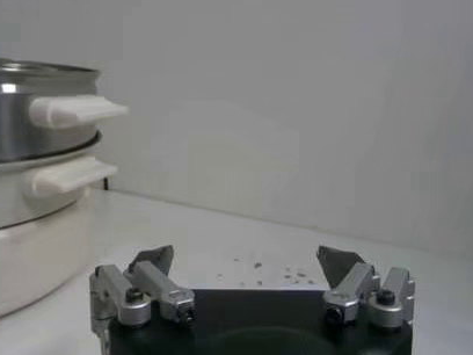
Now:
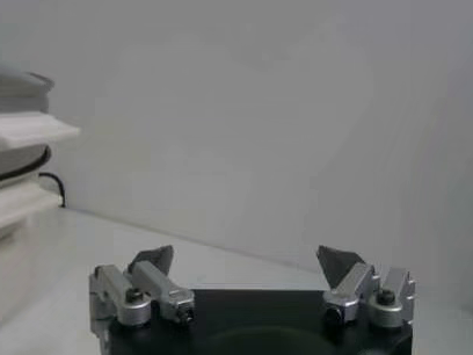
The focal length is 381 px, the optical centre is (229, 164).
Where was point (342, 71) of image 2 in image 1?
[356, 43]
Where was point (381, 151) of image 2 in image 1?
[398, 116]
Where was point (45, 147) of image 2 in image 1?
[96, 130]
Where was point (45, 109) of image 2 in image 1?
[97, 94]
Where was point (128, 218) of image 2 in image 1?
[165, 196]
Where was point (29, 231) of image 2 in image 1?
[88, 201]
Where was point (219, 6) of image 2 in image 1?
out of view
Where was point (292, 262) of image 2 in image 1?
[320, 227]
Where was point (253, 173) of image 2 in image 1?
[278, 146]
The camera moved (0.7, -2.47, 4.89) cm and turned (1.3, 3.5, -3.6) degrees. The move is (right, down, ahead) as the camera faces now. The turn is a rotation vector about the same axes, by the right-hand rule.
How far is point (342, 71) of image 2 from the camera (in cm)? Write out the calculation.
Match in image 1: (356, 43)
Lens distortion: small
Corrected for the turn = (356, 43) rotated by (-1.3, -3.5, 3.6) degrees = (337, 62)
Disparity in y = 62 - 71 = -9 px, too small to triangulate
Depth: about 50.7 cm
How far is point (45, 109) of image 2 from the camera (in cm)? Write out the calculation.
Match in image 1: (97, 94)
Lens distortion: small
Corrected for the turn = (97, 94) rotated by (-1.3, -3.5, 3.6) degrees = (75, 92)
Disparity in x = 75 - 45 = 30 px
Pixels from centre = 75 - 229 = -154 px
Depth = (focal length * move right - pixels from centre * move ahead) / disparity = (381 * 0.7 - (-154) * 4.89) / 30 = (266.7 - (-753.06)) / 30 = 1019.76 / 30 = 34.0 cm
